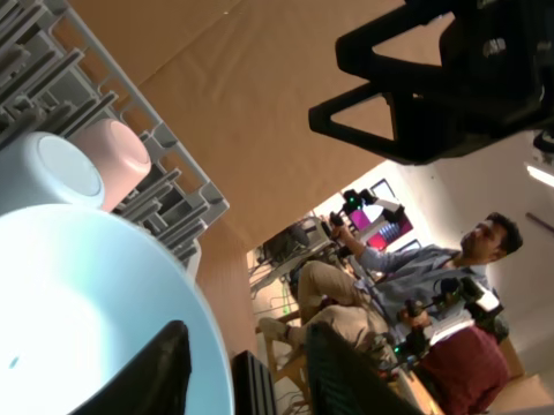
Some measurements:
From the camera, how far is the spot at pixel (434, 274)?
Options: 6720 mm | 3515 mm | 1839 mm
1839 mm
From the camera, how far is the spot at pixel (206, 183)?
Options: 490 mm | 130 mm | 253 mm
490 mm
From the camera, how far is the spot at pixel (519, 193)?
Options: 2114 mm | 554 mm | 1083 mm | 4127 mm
4127 mm
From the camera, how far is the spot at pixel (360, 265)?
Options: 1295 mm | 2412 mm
2412 mm
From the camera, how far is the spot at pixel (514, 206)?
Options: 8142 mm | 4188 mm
4188 mm
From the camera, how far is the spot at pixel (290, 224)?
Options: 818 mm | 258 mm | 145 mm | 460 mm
818 mm
